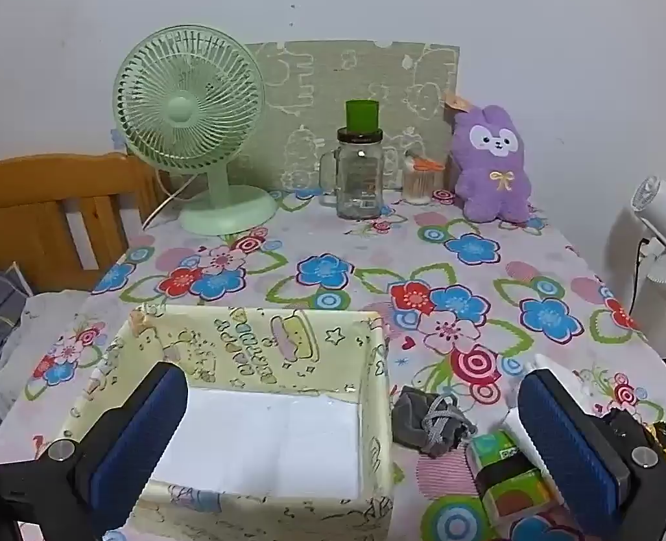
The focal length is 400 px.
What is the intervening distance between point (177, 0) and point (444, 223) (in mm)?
631

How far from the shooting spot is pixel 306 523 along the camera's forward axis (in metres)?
0.17

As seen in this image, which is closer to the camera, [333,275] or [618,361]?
[618,361]

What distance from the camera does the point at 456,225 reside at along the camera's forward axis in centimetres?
62.5

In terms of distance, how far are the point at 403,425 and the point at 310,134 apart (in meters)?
0.58

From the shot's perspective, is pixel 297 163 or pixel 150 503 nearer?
pixel 150 503

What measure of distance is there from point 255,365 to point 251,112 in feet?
1.16

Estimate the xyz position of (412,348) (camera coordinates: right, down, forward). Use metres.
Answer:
(0.080, 0.079, 0.394)

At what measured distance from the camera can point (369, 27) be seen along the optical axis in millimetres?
604

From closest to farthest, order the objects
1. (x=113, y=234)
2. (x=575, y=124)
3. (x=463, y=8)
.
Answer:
(x=463, y=8) < (x=575, y=124) < (x=113, y=234)

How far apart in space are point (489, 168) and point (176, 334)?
0.54 meters

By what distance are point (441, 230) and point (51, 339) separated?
0.64m

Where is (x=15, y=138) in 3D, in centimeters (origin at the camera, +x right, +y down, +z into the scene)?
(-75.8, -29.8, 68.5)

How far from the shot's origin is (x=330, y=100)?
2.229 ft

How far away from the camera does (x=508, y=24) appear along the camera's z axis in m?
0.58

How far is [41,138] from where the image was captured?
69.2 centimetres

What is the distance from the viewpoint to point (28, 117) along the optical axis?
66.2 centimetres

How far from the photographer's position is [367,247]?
572mm

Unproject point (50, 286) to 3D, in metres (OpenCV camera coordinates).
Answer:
(-0.750, 0.052, 0.865)

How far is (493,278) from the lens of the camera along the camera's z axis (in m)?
0.49

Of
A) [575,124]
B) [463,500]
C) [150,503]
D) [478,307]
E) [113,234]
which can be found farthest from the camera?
[113,234]

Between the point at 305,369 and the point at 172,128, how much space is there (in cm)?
36.7

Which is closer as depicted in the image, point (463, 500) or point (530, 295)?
point (463, 500)
